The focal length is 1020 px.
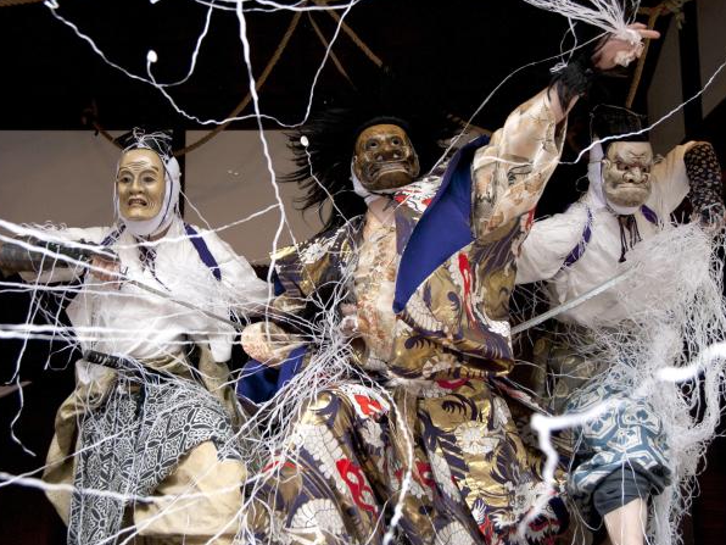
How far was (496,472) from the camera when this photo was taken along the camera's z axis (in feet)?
8.28

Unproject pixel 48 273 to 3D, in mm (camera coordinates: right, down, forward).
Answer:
(-900, 4, 2906)

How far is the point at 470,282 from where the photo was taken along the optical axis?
249 cm

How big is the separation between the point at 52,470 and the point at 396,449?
1.04 m

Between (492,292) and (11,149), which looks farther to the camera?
(11,149)

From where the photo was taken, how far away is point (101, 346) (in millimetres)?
2757

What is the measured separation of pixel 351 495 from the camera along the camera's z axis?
7.63 feet

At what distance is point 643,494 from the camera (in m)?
2.40

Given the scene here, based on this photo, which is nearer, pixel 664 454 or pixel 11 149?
pixel 664 454

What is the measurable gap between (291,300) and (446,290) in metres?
0.51

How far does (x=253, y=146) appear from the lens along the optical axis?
4236 millimetres

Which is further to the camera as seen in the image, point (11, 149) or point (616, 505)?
point (11, 149)

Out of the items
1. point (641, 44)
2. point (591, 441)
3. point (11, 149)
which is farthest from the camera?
point (11, 149)

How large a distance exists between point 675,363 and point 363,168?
38.0 inches

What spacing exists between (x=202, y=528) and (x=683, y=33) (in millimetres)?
2620

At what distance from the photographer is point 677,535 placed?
109 inches

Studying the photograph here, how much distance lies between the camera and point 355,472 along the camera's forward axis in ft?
7.75

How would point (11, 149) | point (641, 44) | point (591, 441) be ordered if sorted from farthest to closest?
1. point (11, 149)
2. point (591, 441)
3. point (641, 44)

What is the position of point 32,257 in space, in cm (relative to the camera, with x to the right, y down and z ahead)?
(-92, -4, 284)

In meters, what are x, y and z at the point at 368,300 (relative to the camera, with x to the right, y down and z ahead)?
(0.01, 0.07, 2.58)

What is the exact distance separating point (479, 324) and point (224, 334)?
76cm

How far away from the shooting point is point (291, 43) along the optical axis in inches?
169

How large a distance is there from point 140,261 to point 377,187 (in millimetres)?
698
